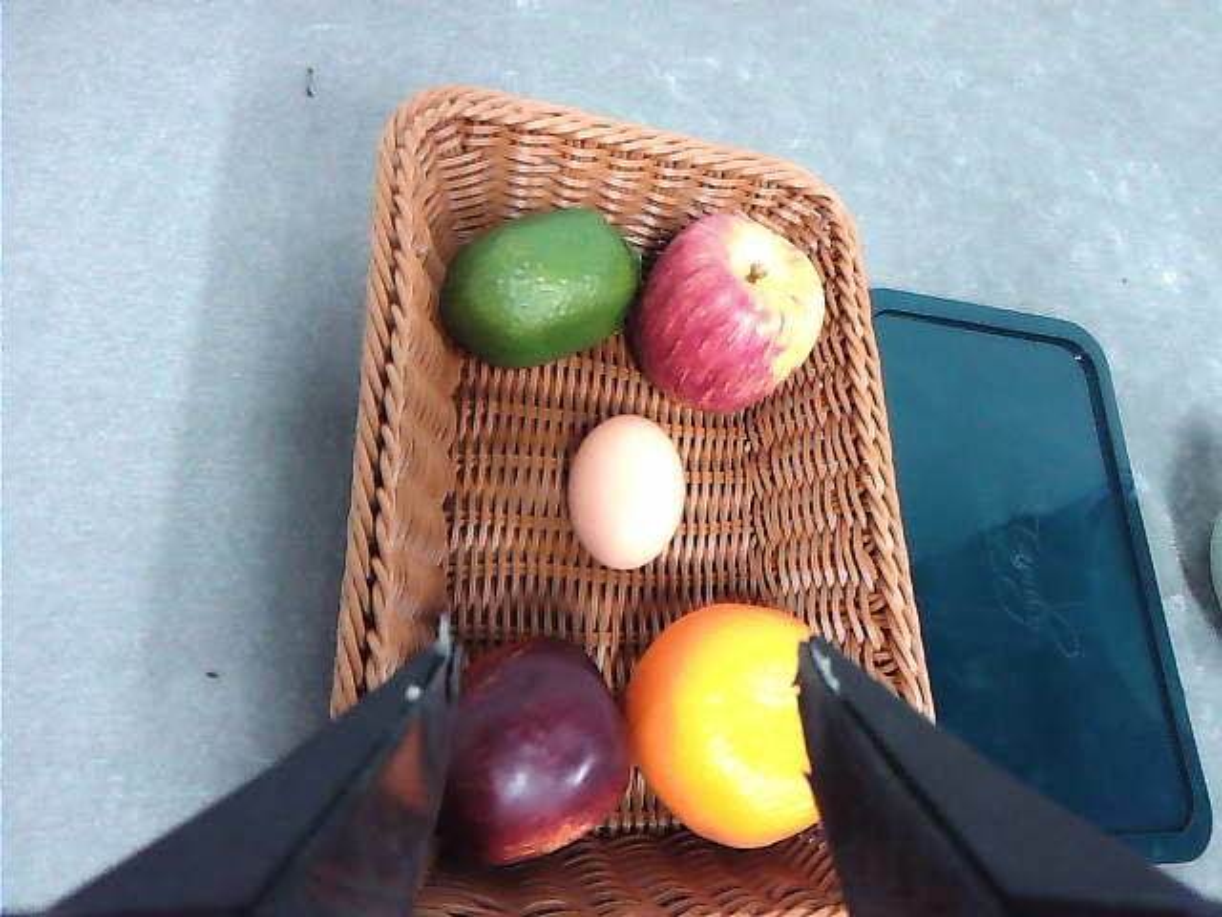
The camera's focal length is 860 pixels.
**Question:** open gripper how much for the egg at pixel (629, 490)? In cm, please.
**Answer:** 4.2 centimetres

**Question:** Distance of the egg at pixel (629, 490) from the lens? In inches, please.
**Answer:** 12.3 inches

